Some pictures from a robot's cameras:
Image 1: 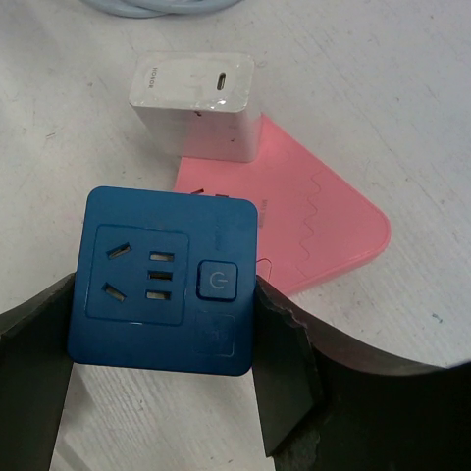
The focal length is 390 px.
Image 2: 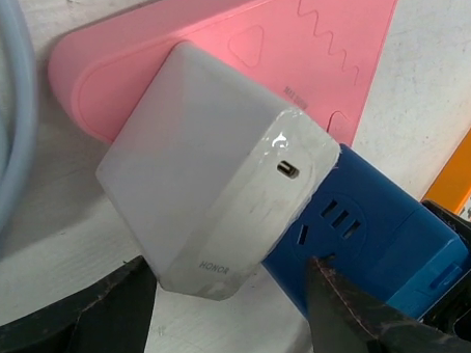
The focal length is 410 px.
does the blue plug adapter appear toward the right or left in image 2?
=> Right.
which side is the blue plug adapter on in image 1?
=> Left.
